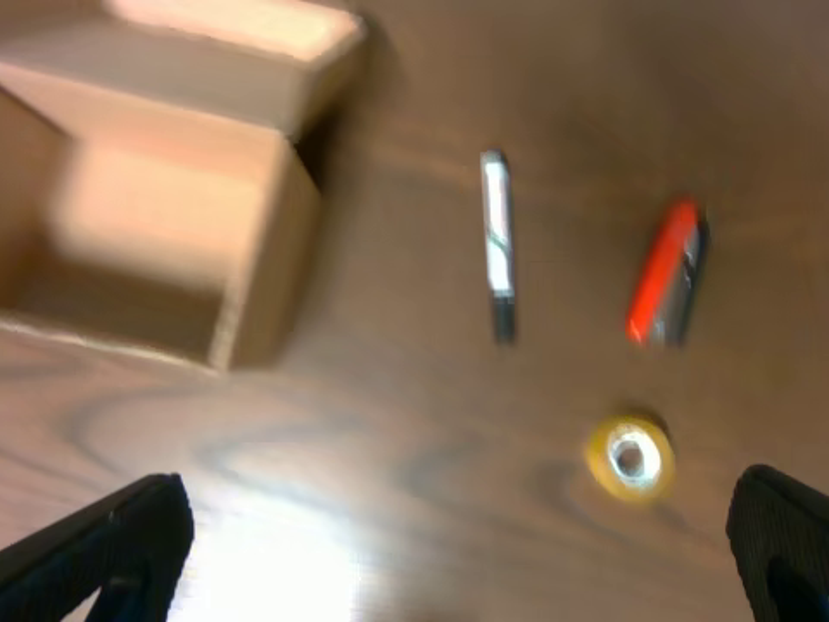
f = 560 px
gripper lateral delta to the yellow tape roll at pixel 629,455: right by 123 mm
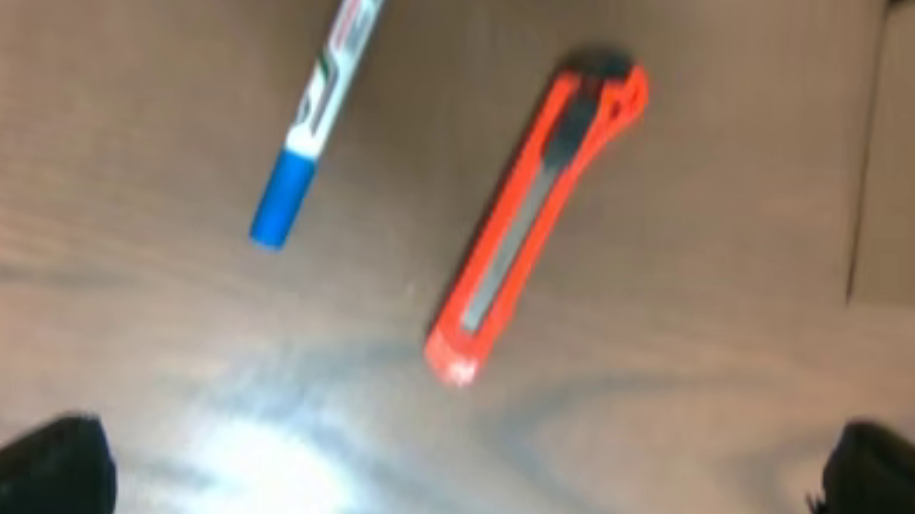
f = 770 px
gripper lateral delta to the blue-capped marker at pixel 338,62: left by 48 mm
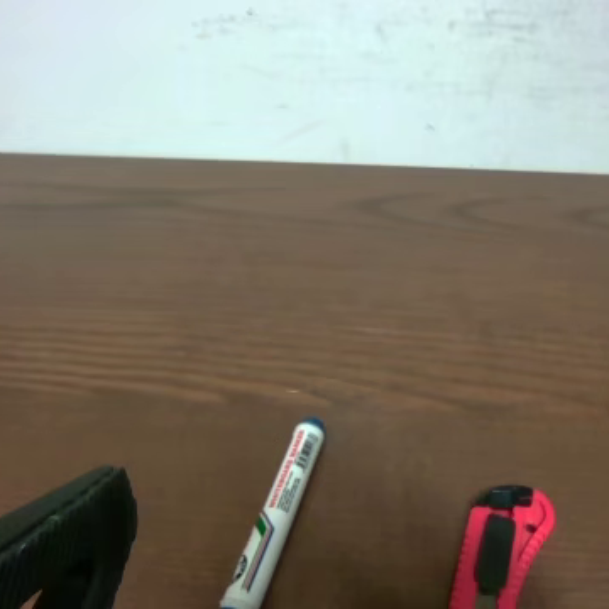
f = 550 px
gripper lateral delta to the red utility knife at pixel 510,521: right by 56 mm
